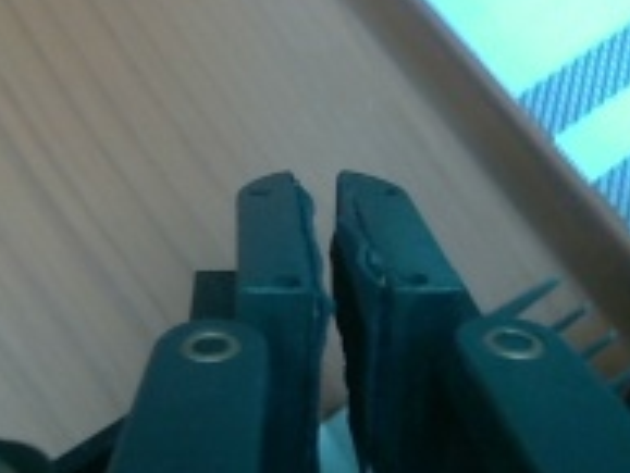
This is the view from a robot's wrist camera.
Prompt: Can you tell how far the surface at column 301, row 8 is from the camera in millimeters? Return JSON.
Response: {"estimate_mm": 148}

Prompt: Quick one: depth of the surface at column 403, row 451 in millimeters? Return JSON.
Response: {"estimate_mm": 81}

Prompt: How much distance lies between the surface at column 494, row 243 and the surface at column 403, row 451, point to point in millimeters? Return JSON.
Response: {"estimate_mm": 65}

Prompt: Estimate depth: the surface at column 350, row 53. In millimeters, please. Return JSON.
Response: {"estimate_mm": 146}

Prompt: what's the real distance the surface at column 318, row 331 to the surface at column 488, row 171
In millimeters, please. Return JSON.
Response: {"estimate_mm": 75}

